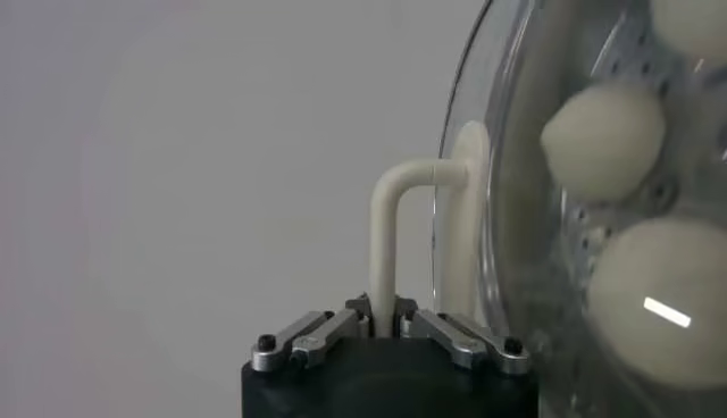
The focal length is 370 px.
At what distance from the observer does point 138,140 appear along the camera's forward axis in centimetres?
50.2

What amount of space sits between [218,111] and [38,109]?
0.232 meters

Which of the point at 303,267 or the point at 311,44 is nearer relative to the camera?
the point at 311,44

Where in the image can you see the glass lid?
(506, 183)

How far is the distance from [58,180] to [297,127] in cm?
34.0

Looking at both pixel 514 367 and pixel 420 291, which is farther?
pixel 420 291

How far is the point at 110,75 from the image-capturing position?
18.71 inches

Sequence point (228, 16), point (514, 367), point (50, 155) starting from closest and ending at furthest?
point (514, 367), point (228, 16), point (50, 155)

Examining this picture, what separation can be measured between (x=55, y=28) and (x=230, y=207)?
11.75 inches

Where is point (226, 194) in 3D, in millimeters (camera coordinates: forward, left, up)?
(531, 197, 22)

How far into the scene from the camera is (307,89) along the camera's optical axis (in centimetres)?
48.8

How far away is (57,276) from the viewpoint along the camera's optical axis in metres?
0.554

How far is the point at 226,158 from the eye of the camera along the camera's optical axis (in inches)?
20.26

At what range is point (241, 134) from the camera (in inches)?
19.88

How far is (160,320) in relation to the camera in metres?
0.587

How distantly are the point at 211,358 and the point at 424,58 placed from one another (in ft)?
1.850

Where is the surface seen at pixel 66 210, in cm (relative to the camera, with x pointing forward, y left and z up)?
(52.6, 42.5, 0.0)

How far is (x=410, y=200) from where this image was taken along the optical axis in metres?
0.542
